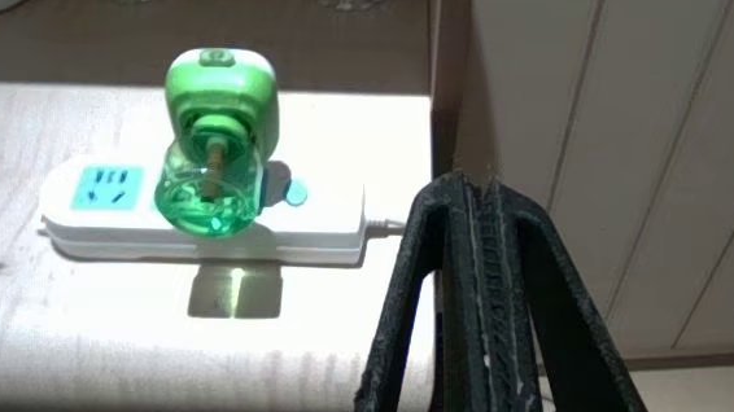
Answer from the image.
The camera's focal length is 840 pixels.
1. How much distance separates the camera from the surface at (658, 101)?
1) 0.823 m 2) 1.775 m
1
2. The surface at (624, 268) — depth?
1) 1.708 m 2) 1.029 m 3) 0.620 m
2
3. Is the surface at (123, 84) more than 0.2 m from where the picture was taken?
1) Yes 2) No
1
4. Which object, the surface at (215, 34) or the surface at (353, 349), has more distance to the camera?
1) the surface at (353, 349) 2) the surface at (215, 34)
2
5. is the surface at (270, 237) more distant from the lens than the surface at (352, 135)
1) Yes 2) No
2
6. Please determine how far apart the surface at (353, 349) and the surface at (215, 34) are.
1) 0.153 m 2) 0.270 m
2
